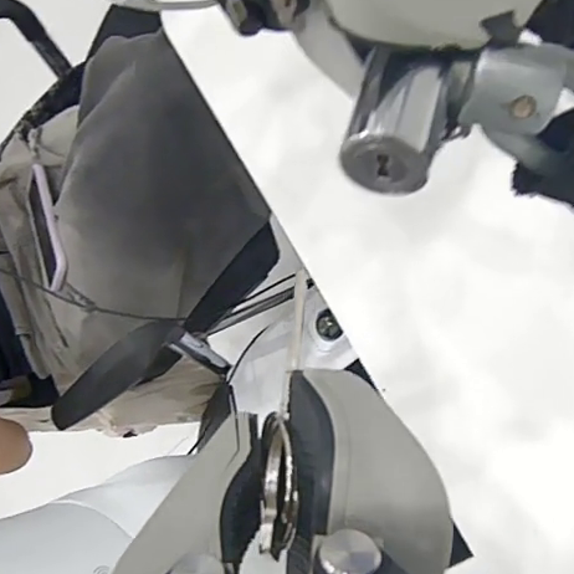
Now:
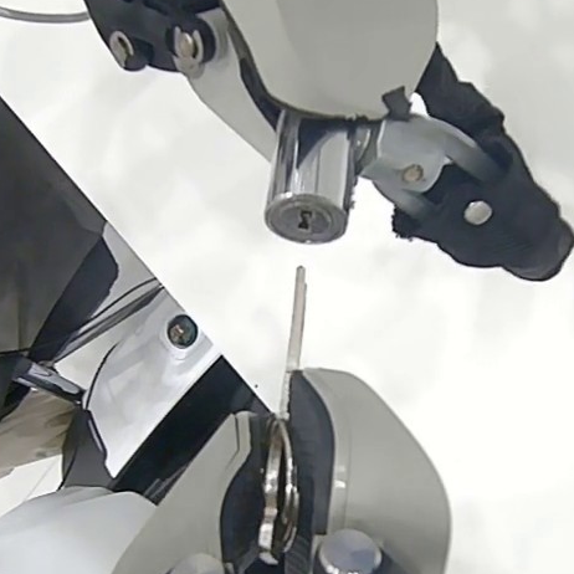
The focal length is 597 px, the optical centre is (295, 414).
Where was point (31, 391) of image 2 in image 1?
[182, 359]
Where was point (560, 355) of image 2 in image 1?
out of view
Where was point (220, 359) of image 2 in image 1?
[357, 358]
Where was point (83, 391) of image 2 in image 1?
[229, 367]
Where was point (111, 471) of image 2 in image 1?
hidden
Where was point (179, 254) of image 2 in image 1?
[330, 248]
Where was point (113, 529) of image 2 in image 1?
hidden
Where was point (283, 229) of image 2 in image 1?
moved
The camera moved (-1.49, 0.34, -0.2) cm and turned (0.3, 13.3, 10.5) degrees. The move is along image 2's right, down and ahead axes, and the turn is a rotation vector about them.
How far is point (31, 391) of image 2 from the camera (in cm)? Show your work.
Same point in image 1: (182, 359)
Lens distortion: small
Without the rotation = (182, 359) rotated by (-0.3, -13.3, -10.5) degrees = (21, 395)
Disparity in x = 21 - 31 = -10 px
Pixels from centre = 21 - 295 = -274 px
Depth = (focal length * move right - pixels from centre * move ahead) / disparity = (597 * (-1.49) - (-274) * (-0.2)) / (-10) = (-889.53 - 54.8) / (-10) = -944.33 / (-10) = 94.4 cm
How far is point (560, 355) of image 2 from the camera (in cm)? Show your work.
Same point in image 1: out of view, so can't triangulate
Depth by eye ≈ 37.6 cm
